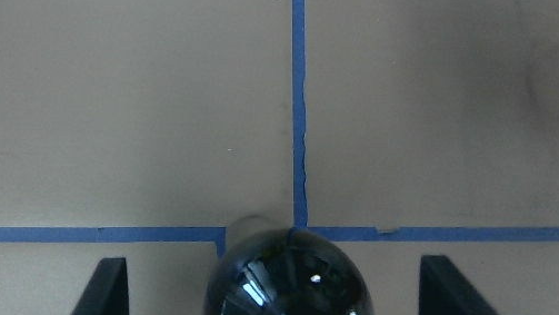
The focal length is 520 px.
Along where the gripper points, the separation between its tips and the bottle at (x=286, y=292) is 0.03 meters.
